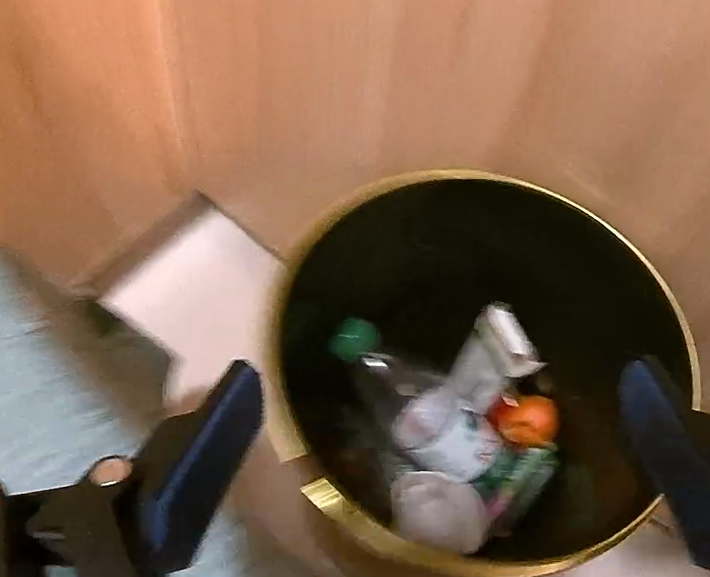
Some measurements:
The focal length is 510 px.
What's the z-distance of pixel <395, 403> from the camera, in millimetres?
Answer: It's 393 mm away.
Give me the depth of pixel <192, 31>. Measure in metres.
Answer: I'd estimate 0.544 m.
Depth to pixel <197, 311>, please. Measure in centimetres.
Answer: About 76.5 cm from the camera.
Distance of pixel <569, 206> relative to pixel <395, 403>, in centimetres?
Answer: About 19.8 cm apart.
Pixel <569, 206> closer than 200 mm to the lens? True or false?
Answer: false
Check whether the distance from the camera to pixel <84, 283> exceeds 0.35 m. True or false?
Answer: true
